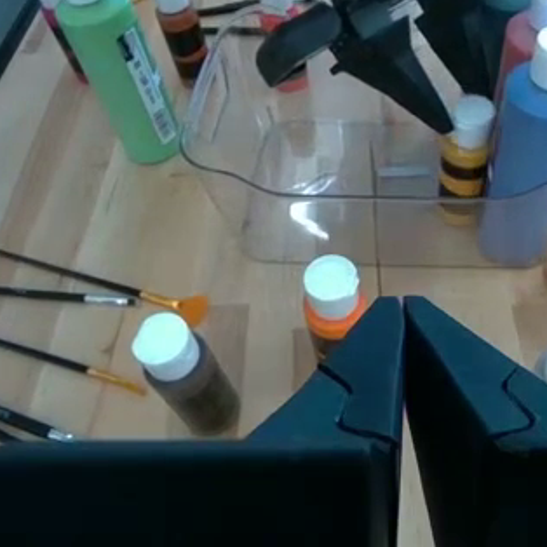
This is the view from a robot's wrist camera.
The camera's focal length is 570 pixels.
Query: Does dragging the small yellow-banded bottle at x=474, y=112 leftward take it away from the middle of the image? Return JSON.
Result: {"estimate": "no"}
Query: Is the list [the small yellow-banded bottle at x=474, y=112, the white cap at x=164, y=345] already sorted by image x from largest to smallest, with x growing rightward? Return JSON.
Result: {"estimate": "yes"}
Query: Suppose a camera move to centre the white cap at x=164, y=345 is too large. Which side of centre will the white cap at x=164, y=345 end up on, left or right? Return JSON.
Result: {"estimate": "right"}
